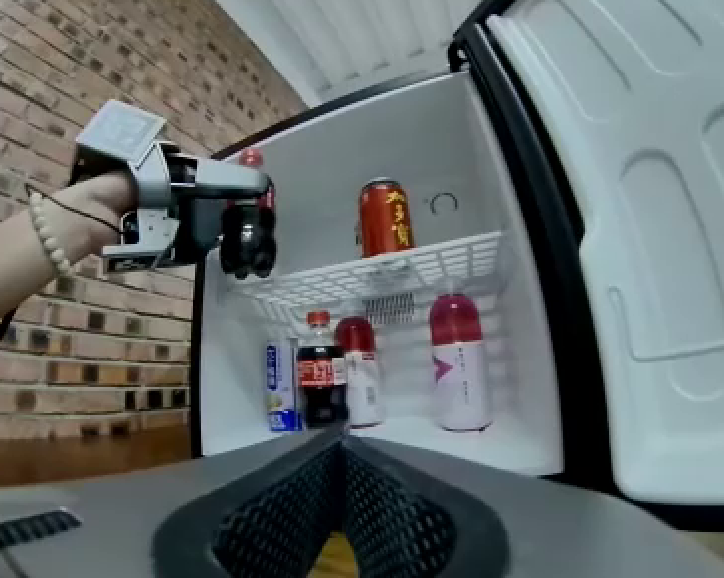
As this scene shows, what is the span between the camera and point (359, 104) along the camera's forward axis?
1.123 feet

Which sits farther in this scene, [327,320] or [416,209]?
[416,209]

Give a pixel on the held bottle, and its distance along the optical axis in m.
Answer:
(245, 237), 0.292 m

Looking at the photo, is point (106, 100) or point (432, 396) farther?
point (106, 100)

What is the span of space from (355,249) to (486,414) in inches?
13.48

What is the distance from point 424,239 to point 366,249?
15.9 centimetres

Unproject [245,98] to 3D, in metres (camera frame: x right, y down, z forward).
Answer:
(-0.492, -0.815, 1.101)

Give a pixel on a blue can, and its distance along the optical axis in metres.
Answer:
[285, 384], 0.394 metres

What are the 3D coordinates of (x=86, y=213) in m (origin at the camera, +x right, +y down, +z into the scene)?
(-0.226, -0.062, 0.190)

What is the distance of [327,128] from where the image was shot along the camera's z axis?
1.223ft

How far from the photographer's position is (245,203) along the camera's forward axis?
299 mm

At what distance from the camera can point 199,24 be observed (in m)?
0.864

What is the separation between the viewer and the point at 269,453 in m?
0.088

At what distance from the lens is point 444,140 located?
0.391 meters

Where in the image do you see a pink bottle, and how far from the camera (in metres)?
(456, 364), 0.331 metres

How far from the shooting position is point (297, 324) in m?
0.525

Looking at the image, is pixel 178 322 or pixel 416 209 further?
pixel 178 322

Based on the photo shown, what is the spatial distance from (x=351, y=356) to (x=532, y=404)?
240 mm

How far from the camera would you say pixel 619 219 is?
0.490ft

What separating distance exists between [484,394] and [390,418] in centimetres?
16.2
